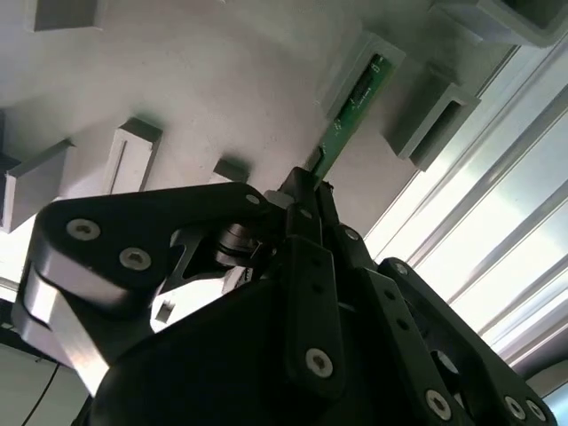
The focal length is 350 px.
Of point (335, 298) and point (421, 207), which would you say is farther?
point (421, 207)

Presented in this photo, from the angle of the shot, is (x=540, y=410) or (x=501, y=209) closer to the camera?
(x=540, y=410)

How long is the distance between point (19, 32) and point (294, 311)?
170mm

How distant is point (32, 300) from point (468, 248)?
209 millimetres

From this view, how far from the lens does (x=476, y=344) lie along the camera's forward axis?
0.097m

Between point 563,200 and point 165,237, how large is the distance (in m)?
0.207

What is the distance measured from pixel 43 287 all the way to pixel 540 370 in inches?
12.51

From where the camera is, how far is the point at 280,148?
173 mm

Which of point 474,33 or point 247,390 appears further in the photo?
point 474,33

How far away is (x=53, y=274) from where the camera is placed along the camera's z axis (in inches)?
2.71

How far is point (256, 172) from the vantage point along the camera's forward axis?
0.180 meters

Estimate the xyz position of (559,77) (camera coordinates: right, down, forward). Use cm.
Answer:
(12.4, -6.0, 15.6)

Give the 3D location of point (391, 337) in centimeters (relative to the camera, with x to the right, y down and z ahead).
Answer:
(2.5, 2.9, 8.0)

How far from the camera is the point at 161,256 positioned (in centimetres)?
7.9

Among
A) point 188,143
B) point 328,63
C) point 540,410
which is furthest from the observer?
point 188,143

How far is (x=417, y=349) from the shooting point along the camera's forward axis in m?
0.080

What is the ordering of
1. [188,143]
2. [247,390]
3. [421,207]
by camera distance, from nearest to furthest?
[247,390], [188,143], [421,207]

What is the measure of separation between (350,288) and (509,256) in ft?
0.504

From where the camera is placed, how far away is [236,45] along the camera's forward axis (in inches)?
5.88

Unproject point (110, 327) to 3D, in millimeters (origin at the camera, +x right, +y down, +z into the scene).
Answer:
(-34, 23, 69)

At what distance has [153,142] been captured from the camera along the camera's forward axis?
0.537 ft

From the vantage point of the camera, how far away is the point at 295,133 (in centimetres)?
16.8

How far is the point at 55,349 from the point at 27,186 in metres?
0.106
